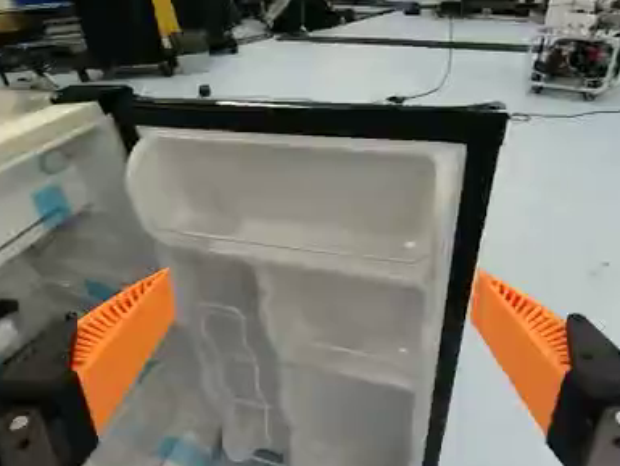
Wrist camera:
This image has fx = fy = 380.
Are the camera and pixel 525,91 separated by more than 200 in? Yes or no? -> no
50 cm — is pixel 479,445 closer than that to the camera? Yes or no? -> no
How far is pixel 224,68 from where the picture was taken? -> ~381.0 cm
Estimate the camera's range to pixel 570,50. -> ~242.0 cm
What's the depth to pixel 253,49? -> ~443.1 cm
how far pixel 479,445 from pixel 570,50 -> ~267.9 cm
